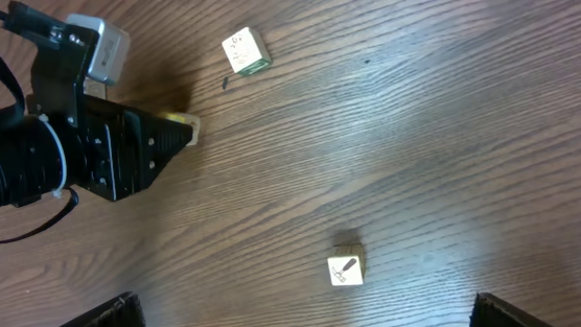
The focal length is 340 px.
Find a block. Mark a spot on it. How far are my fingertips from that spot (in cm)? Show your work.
Where the fingertips would meet: at (304, 311), depth ≈ 9.5 cm
Block: at (346, 264), depth ≈ 32.3 cm
Ahead = object depth - fingertip depth = 32.3 - 9.5 = 22.8 cm
Right of the fingertips ≈ 3.9 cm
Down from the fingertips ≈ 4.0 cm
Straight-line distance = sqrt(ahead^2 + right^2 + down^2) = sqrt(22.8^2 + 3.9^2 + 4.0^2) = 23.5 cm
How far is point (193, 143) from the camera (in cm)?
36.6
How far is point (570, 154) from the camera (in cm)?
28.1
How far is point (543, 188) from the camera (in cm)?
29.2
